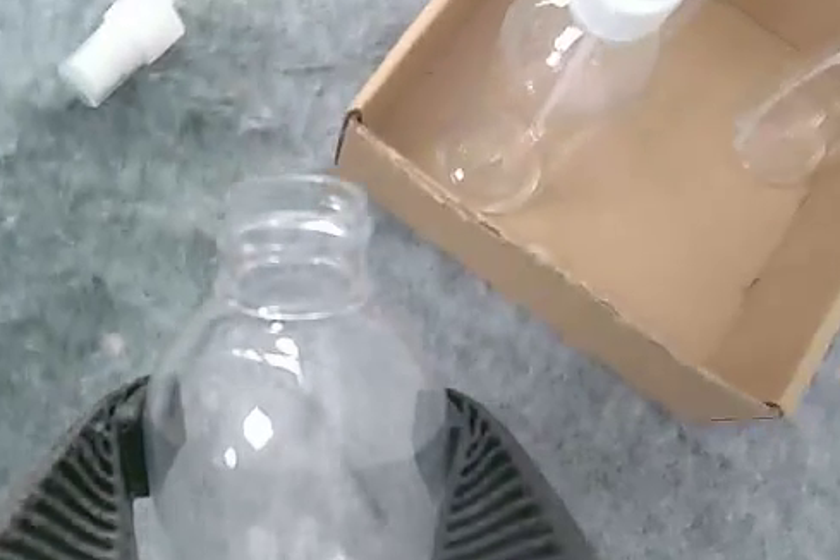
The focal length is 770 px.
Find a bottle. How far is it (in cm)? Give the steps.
Position in the image: (246, 440)
Opposite edges: (146, 433), (445, 433)
Size in the image = 445 - 146 = 299 px
Physical size ~ 4.6 cm
Distance from the camera = focal length * physical size / size in the image = 770 * 4.6 / 299 = 11.8 cm
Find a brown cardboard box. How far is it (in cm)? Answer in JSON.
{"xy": [696, 277], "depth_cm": 29.3}
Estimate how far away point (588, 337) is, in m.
0.266
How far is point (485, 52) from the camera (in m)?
0.313
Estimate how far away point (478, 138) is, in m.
0.301
